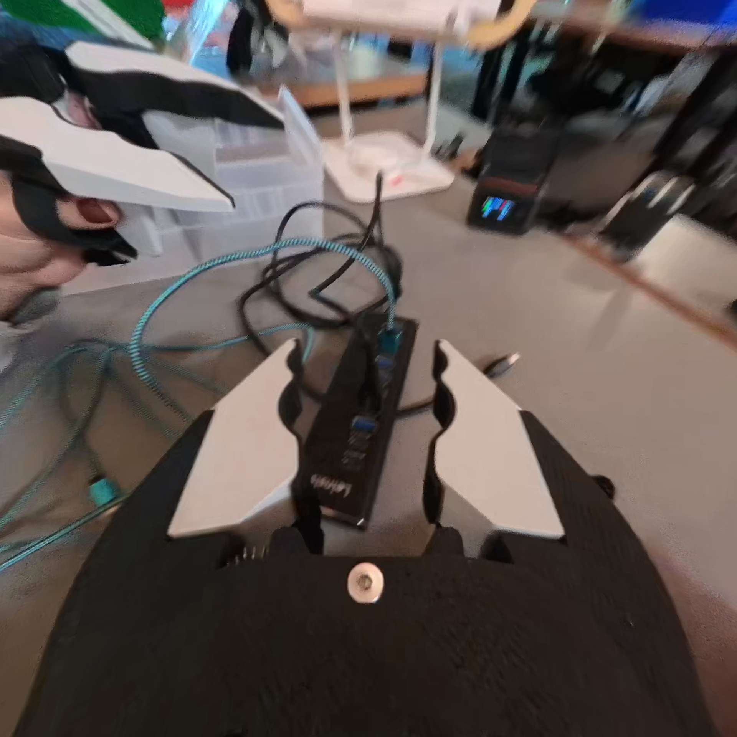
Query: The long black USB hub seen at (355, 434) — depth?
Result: About 19.4cm.
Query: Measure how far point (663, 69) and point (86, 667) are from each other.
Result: About 196.5cm.
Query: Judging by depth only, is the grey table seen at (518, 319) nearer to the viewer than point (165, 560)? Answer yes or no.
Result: No.
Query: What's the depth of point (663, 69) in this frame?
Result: Looks like 115.1cm.
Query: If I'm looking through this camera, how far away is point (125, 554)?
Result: Depth: 5.8cm.
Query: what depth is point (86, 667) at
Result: Roughly 4.5cm.
